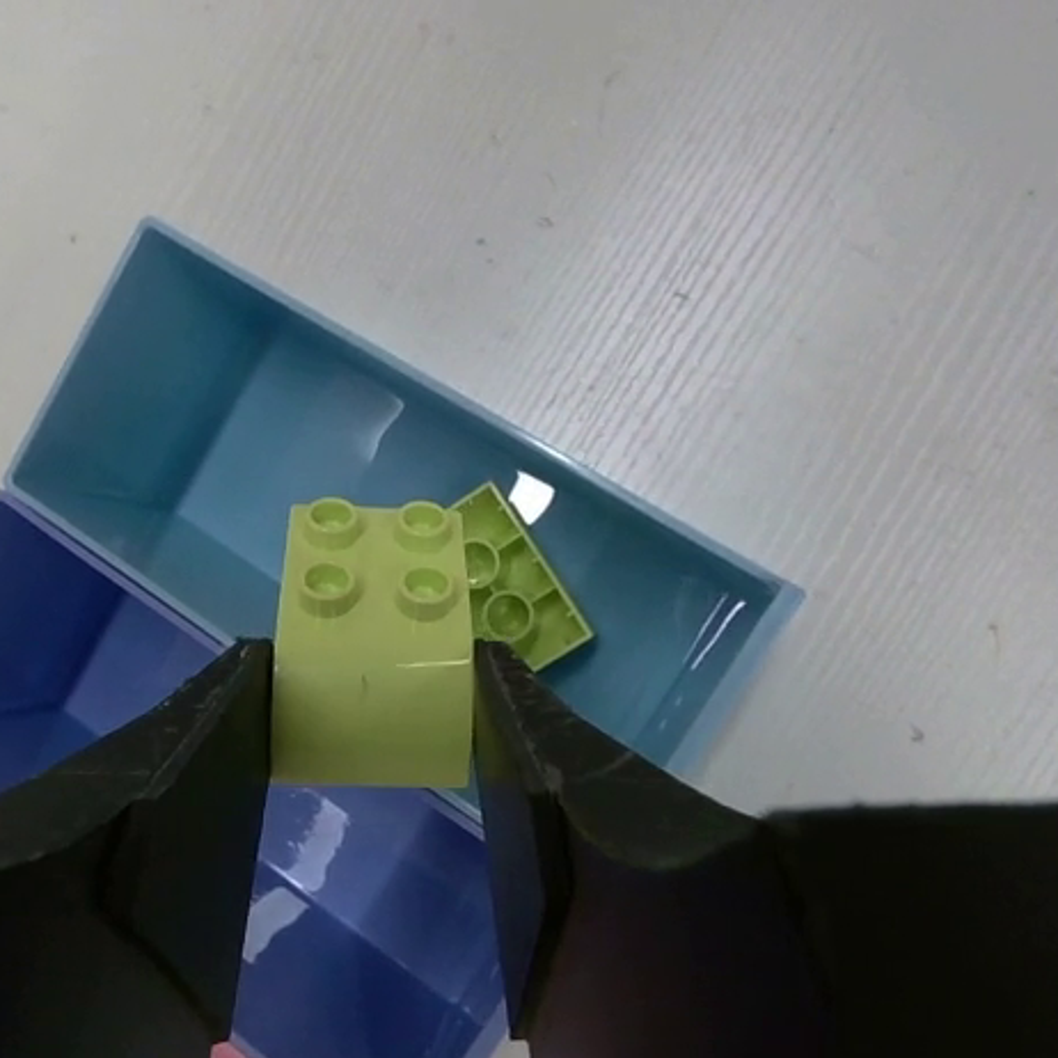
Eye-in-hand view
### Width across the green brick seen at (374, 640), please. Measure in centimetres. No need to be exact.
3 cm.

### Estimate the physical length of the green brick seen at (374, 640) from the picture. Measure in centimetres. No need to be exact.
5 cm.

### The green brick seen at (374, 640) or the blue bin seen at (209, 406), farther from camera?
The blue bin.

### Tell me the distance between the green brick seen at (374, 640) and the blue bin seen at (209, 406). Measure in centimetres. No need to be exact.
15 cm.

